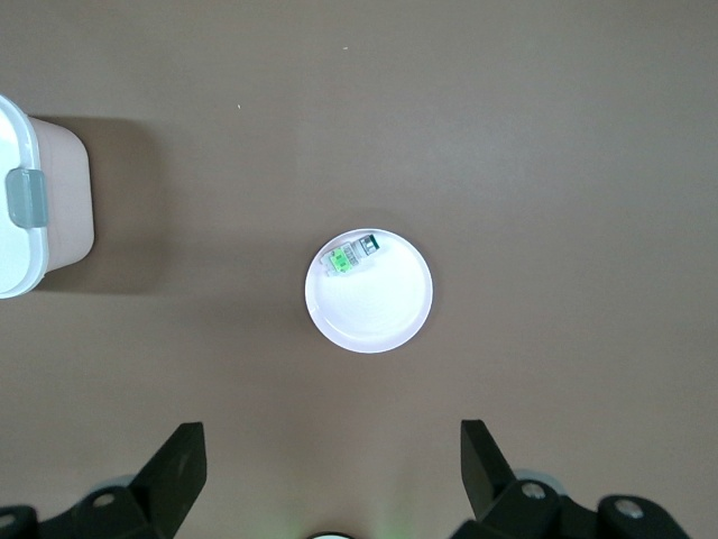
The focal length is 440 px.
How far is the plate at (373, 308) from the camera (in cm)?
63.7
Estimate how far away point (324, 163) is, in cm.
61.7
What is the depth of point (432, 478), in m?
0.70
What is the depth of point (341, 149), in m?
0.61
